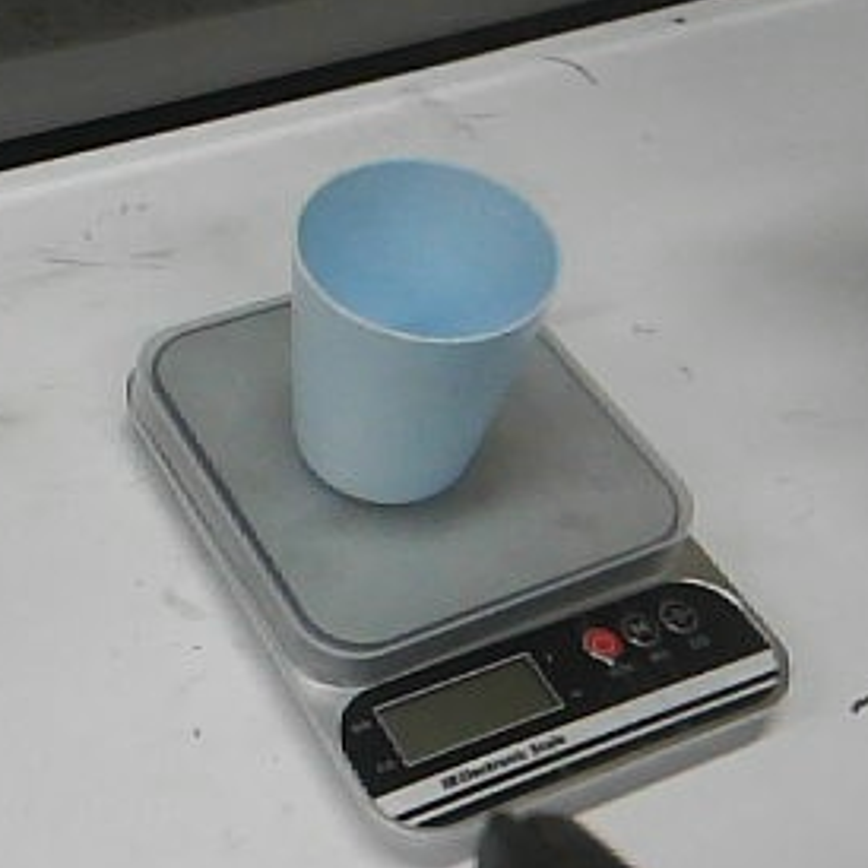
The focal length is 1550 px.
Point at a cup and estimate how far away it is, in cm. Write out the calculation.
Position in the image: (429, 264)
Edges: (424, 163), (424, 498)
Apparent size = 498 - 163 = 335 px
True size ≈ 10.0 cm
Distance from the camera = focal length × true size / apparent size = 1550 × 10.0 / 335 = 46.3 cm
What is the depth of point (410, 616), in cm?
45.8
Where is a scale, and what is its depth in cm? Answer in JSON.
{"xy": [517, 638], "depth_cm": 47.2}
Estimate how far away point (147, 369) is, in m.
0.514
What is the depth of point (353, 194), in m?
0.453
